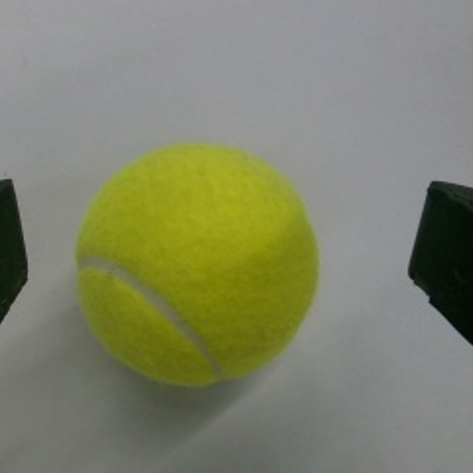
**Question:** Find the depth of the tennis ball at (198, 259).
**Answer:** around 0.090 metres

**Question:** How wide must the gripper open to fit around the tennis ball at (198, 259)?
**Answer:** around 0.060 metres

